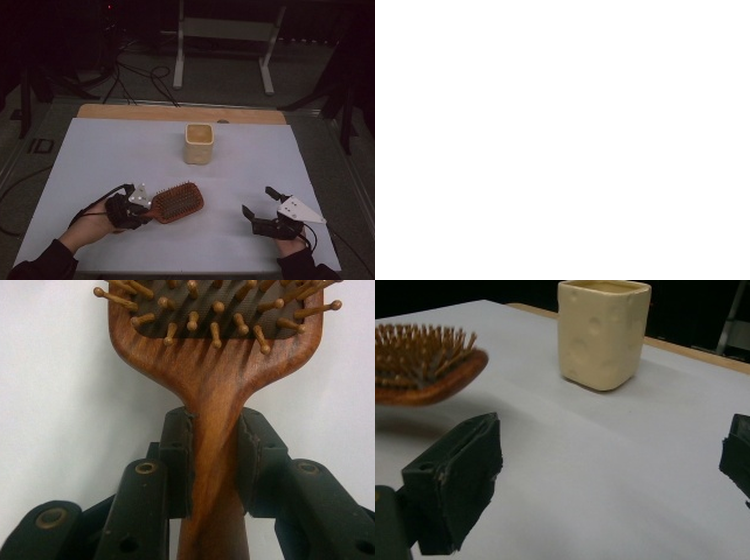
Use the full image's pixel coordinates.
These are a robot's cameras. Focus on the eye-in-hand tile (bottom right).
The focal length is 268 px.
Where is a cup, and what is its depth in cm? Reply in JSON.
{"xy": [601, 330], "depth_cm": 26.6}
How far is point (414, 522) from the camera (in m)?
0.063
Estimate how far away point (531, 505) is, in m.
0.185
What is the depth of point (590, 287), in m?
0.321
